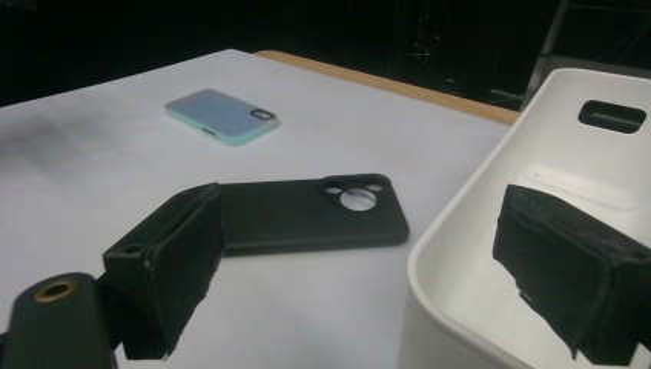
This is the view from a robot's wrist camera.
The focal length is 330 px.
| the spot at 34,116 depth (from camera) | 42.1 cm |
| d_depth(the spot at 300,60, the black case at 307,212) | 40.4 cm |
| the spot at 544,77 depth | 144.8 cm |
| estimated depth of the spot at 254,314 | 19.9 cm |
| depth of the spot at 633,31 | 133.9 cm |
